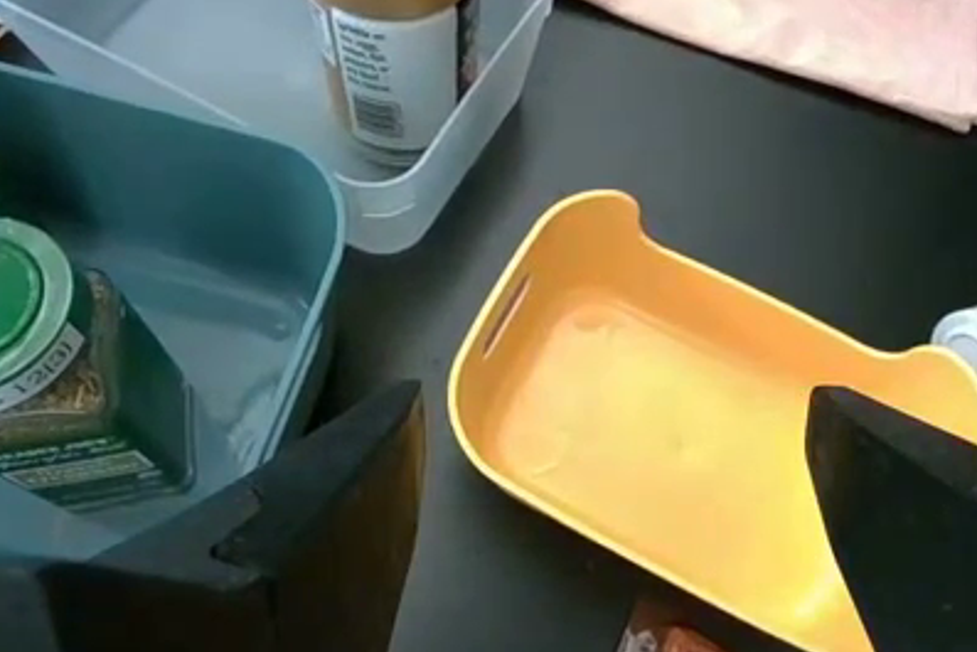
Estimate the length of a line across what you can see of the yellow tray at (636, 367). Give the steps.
Physical span ≈ 10.1 cm
Edge pixels: (640, 563), (777, 302)
Span in the image = √((777 − 640)² + (563 − 302)²) = 295 px
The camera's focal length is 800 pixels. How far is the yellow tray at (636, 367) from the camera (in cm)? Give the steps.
Depth = focal length × physical span ÷ span in the image = 800 × 10.1 ÷ 295 = 27.4 cm
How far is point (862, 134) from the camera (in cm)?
35.6
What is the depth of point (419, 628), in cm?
26.0
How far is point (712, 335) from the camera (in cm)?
29.6
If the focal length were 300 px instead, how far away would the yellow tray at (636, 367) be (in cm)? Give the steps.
Depth = focal length × physical span ÷ span in the image = 300 × 10.1 ÷ 295 = 10.3 cm
